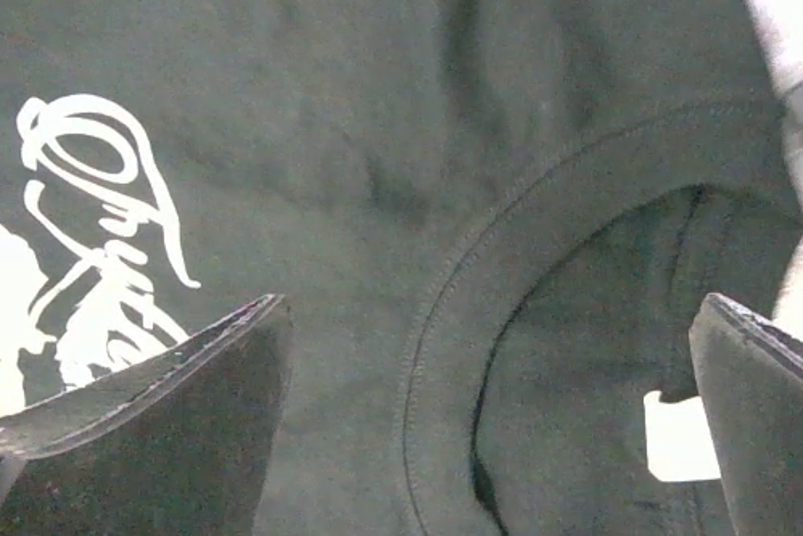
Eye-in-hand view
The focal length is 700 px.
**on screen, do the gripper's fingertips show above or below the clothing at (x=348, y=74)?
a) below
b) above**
a)

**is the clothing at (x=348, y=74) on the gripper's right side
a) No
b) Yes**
a)

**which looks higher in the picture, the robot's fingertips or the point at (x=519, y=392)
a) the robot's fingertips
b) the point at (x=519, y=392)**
a)

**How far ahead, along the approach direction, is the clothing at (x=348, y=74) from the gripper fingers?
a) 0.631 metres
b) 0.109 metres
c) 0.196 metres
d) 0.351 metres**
b)

